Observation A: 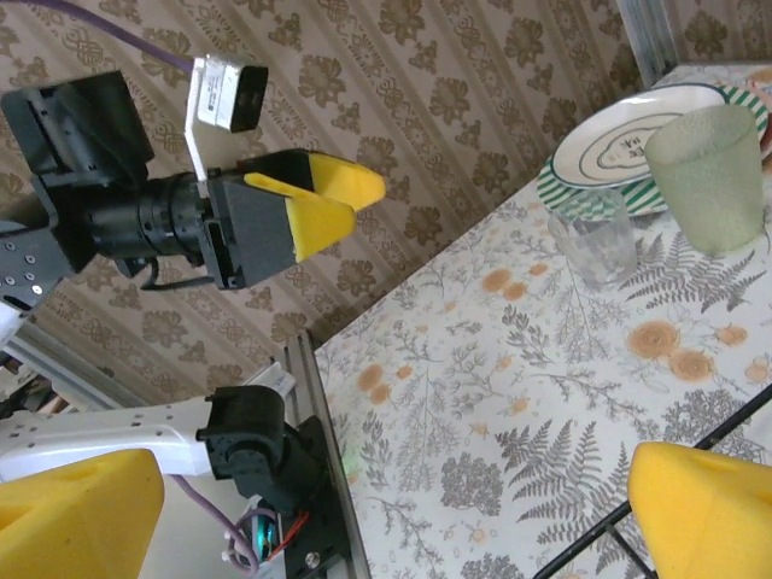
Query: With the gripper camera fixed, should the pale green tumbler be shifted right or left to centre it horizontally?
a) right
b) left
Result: b) left
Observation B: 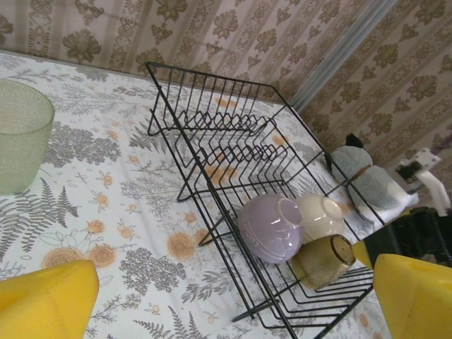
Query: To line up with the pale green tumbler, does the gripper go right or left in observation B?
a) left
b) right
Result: a) left
